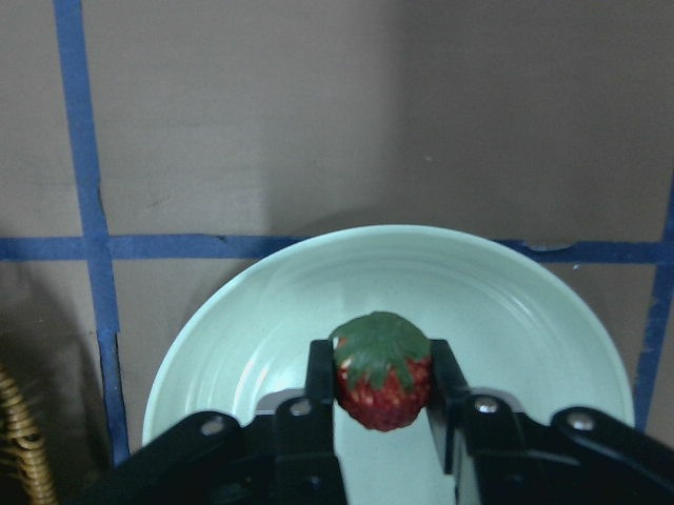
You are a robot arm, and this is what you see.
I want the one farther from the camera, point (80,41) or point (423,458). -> point (423,458)
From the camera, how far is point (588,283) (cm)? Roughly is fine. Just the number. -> 21
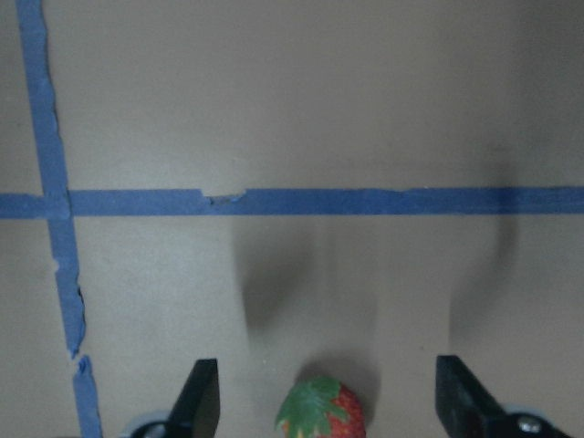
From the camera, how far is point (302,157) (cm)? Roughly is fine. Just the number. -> 15
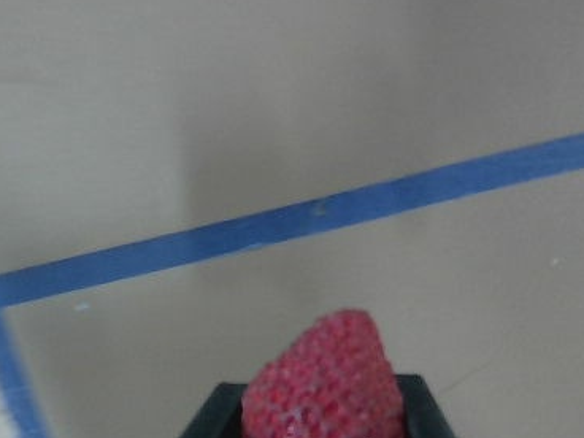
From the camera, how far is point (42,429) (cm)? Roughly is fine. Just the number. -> 22
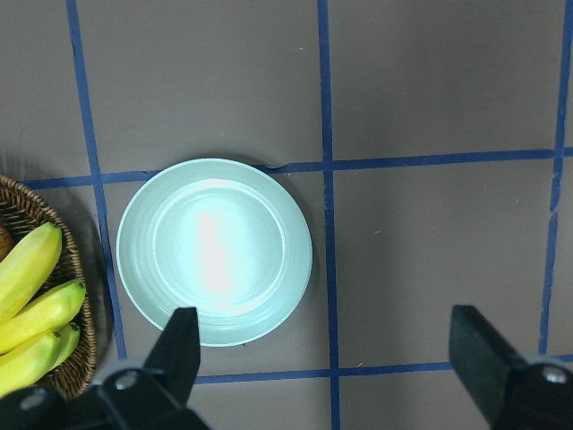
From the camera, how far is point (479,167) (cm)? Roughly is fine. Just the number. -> 43
